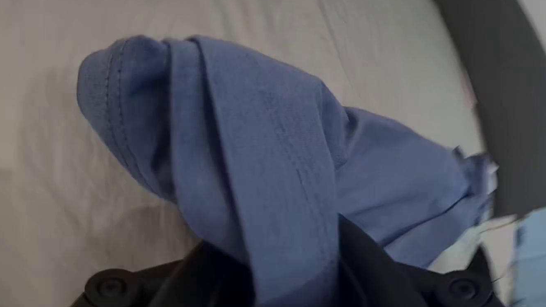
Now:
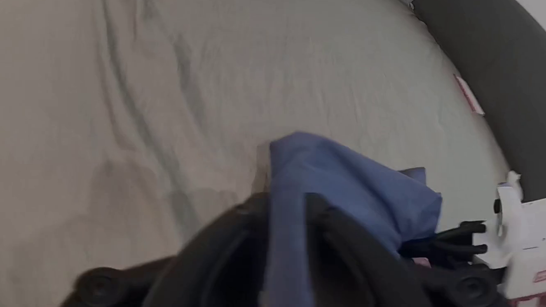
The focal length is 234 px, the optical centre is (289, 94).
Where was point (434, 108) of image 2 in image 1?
[450, 89]
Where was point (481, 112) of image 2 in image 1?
[475, 100]
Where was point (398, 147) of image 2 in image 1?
[436, 115]
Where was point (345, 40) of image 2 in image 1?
[402, 5]
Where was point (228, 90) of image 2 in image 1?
[346, 24]
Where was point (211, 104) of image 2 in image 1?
[339, 35]
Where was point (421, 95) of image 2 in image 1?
[443, 74]
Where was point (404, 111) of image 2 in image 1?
[437, 84]
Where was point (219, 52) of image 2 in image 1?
out of view
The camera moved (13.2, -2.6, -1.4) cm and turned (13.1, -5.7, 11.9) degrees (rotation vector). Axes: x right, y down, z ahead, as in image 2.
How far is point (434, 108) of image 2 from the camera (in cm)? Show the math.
Same point in image 1: (450, 89)
Lens distortion: too large to triangulate
Depth by eye ≈ 51.2 cm
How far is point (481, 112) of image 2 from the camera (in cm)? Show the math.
Same point in image 1: (475, 100)
Lens distortion: too large to triangulate
Depth by eye ≈ 81.7 cm
